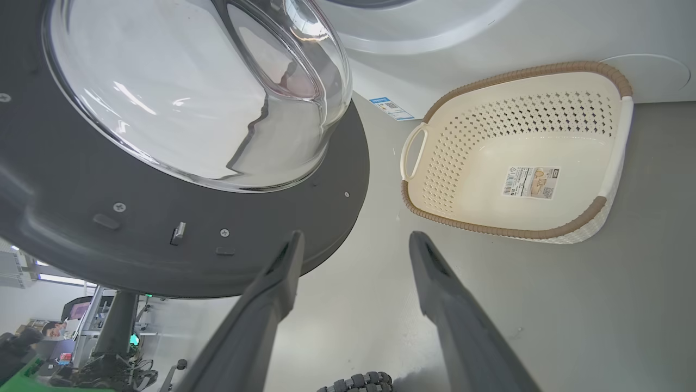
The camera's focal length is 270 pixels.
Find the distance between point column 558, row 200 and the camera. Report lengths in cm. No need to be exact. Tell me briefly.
It's 42 cm away.
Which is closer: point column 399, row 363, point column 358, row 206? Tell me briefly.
It's point column 358, row 206.
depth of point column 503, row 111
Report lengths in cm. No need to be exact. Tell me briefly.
The camera is 47 cm from point column 503, row 111.
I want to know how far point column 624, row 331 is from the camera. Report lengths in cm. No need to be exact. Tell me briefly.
It's roughly 32 cm from the lens.
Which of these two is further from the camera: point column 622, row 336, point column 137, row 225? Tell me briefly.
Point column 622, row 336.
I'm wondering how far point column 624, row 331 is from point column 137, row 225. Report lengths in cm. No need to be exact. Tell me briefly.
Looks like 55 cm.
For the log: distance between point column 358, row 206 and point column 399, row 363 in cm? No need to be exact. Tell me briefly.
My estimate is 40 cm.
